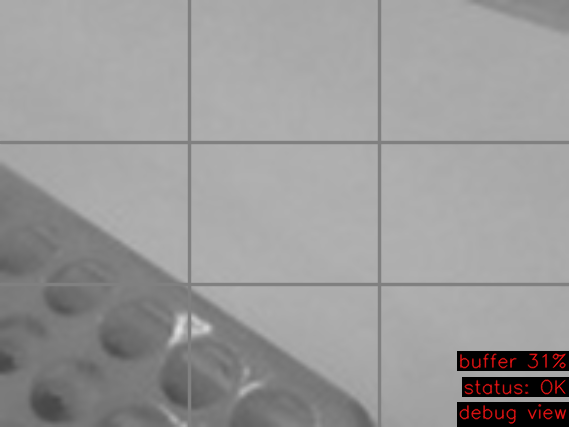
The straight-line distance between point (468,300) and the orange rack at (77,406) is 123 millimeters.
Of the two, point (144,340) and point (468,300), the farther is point (468,300).
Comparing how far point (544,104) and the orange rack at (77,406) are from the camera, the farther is point (544,104).
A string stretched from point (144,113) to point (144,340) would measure 155 millimeters.
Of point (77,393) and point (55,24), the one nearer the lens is point (77,393).
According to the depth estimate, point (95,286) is 251 millimeters from the camera.
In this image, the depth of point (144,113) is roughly 373 millimeters.
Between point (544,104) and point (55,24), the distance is 212 millimeters.
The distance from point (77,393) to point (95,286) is 33 millimeters.
